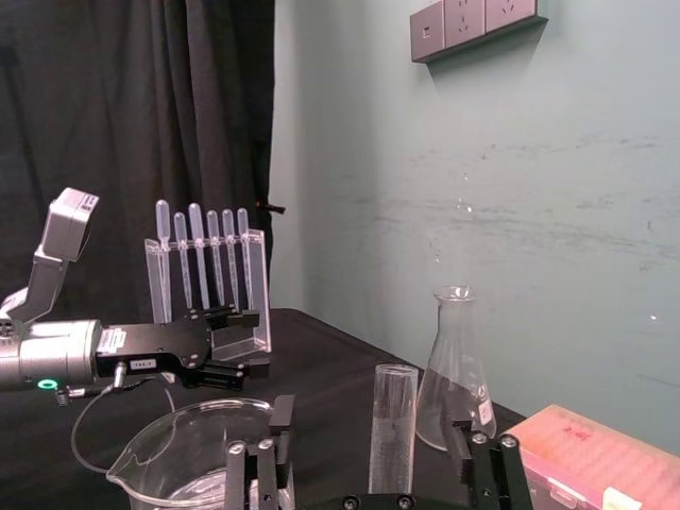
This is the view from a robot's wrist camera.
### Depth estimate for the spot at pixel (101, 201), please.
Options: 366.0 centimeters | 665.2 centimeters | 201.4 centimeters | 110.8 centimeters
110.8 centimeters

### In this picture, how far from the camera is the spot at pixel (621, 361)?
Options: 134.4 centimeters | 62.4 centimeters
62.4 centimeters

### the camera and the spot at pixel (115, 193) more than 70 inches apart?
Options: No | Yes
No

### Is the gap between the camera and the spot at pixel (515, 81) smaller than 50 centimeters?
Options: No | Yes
No

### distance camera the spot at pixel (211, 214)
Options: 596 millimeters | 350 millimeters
596 millimeters

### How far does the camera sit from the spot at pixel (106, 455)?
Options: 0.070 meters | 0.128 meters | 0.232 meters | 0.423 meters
0.423 meters

